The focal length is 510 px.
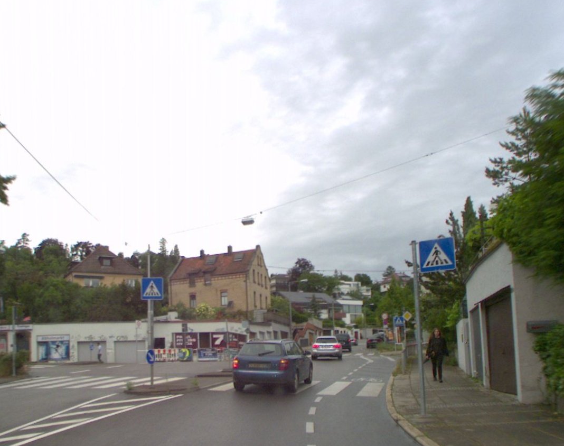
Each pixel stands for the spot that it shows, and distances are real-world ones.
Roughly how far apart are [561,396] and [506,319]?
3596mm

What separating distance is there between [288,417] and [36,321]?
4173 centimetres

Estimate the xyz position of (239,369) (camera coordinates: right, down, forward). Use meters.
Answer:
(-1.12, 3.69, 12.92)

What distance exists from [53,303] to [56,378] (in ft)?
96.8

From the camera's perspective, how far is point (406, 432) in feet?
26.9

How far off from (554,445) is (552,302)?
4723 mm

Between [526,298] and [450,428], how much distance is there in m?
3.96

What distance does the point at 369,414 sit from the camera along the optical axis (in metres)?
10.0

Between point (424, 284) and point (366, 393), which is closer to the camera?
point (366, 393)

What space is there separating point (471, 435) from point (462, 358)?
1336cm

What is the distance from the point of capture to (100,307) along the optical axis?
44582 millimetres

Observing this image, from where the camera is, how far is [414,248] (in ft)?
34.3

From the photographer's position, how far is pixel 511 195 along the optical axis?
7504mm

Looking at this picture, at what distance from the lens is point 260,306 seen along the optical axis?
72551 millimetres

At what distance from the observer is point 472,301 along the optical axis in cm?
1618

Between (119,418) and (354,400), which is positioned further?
(354,400)

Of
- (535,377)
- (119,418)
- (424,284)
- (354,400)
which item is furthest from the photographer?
(424,284)

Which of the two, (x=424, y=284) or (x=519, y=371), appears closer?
(x=519, y=371)

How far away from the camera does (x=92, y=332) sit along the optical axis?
3919cm

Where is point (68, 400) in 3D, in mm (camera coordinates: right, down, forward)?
(-5213, 4177, 11257)

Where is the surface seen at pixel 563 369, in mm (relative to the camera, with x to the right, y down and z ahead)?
(3984, 2165, 8161)

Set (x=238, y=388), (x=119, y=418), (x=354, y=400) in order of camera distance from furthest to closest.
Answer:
1. (x=238, y=388)
2. (x=354, y=400)
3. (x=119, y=418)

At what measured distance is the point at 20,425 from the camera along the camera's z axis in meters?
7.87
